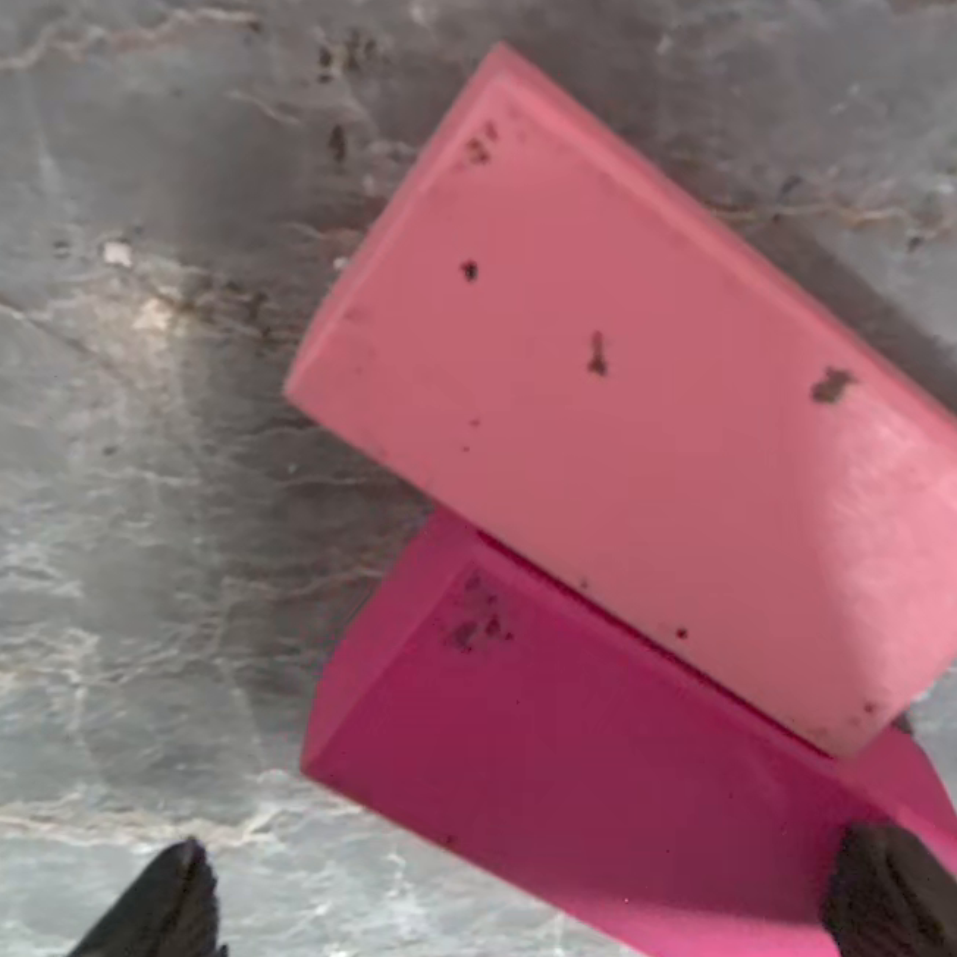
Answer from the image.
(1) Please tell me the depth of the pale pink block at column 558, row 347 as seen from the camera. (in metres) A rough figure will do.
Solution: 0.07 metres
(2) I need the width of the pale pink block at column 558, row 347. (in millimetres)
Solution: 29 millimetres
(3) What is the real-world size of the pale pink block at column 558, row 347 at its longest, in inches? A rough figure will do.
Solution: 2 inches
